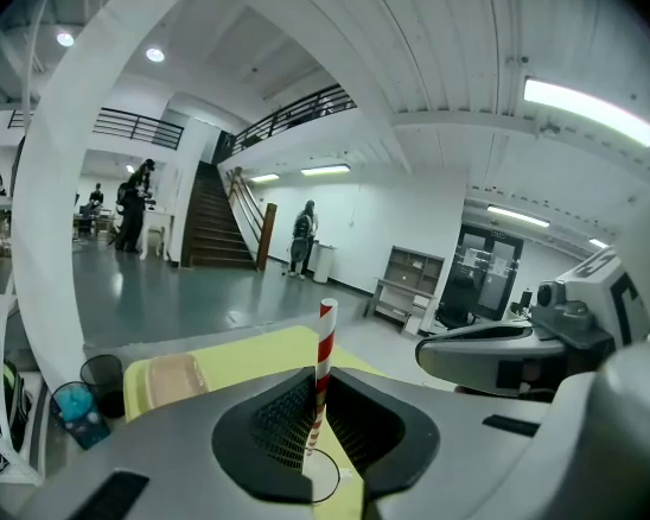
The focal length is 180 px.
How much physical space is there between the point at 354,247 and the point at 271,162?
2935mm

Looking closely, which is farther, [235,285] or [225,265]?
[225,265]

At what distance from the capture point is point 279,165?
172.75 inches

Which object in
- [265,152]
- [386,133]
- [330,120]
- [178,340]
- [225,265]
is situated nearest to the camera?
[178,340]

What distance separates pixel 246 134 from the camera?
4622 mm

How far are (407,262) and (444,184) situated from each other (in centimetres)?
149.6

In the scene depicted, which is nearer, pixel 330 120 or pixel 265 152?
pixel 330 120

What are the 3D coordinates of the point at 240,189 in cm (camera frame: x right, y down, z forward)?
(-213.5, -183.3, 418.6)

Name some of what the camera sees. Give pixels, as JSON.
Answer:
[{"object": "clear cup", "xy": [330, 482]}, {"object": "red-and-white striped straw", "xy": [323, 341]}]

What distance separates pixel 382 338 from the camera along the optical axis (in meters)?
2.244

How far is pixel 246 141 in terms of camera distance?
465.2 centimetres

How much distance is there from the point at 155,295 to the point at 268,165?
407.5 centimetres

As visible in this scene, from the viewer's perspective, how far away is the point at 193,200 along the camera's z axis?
223.0cm

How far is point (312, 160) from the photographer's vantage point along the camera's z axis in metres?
3.806

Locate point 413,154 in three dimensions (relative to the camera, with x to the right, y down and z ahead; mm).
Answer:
(1474, -1783, 2653)

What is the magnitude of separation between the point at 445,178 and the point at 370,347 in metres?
2.945

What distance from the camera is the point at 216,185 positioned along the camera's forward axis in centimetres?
452.6

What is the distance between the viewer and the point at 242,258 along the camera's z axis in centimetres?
332.8
